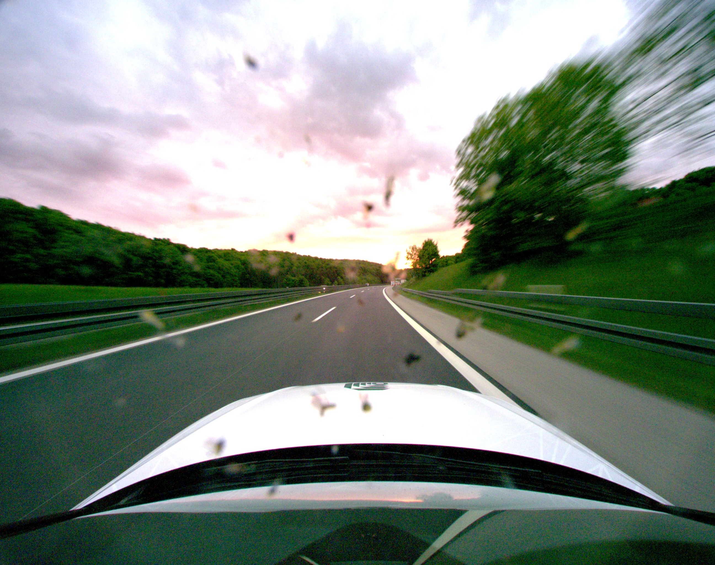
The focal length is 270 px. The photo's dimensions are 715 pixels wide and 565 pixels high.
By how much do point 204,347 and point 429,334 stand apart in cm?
604

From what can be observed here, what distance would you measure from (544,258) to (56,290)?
37137mm

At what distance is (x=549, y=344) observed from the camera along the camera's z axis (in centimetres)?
591

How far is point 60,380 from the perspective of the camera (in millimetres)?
4314

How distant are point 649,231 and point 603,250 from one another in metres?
1.87

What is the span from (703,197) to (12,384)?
24.3 m

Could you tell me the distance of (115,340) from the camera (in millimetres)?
7476

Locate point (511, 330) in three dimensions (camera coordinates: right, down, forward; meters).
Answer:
(4.21, 1.40, 7.59)

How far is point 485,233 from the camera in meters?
21.3

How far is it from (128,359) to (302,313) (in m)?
8.59

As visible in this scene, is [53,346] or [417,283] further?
[417,283]

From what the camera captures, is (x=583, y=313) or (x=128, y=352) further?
(x=583, y=313)

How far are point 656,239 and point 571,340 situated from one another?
9.14 m

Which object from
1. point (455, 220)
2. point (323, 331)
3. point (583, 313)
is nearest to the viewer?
point (323, 331)

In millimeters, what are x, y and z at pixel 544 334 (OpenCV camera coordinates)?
(4534, 1324, 6654)

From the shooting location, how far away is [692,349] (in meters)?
3.46

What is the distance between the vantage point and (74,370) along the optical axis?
483cm

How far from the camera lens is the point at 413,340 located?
279 inches

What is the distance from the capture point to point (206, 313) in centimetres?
1211

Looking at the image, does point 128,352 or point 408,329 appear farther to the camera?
point 408,329

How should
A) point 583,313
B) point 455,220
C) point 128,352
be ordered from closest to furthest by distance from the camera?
point 128,352, point 583,313, point 455,220

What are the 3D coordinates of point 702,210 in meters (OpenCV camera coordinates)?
(14.33, -2.91, 11.27)

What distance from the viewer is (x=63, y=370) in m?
4.82
